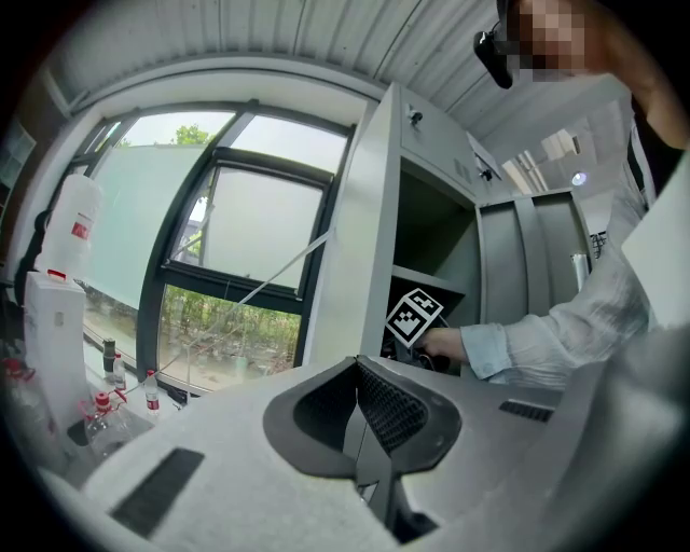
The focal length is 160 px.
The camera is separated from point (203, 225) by 78 centimetres.
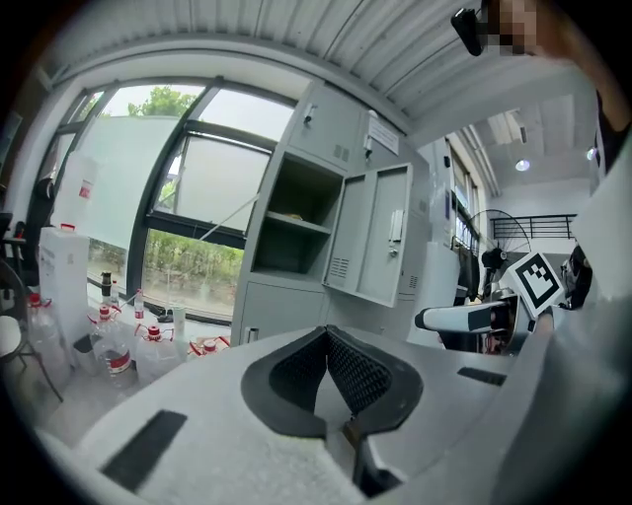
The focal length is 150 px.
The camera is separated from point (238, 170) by 105 centimetres.
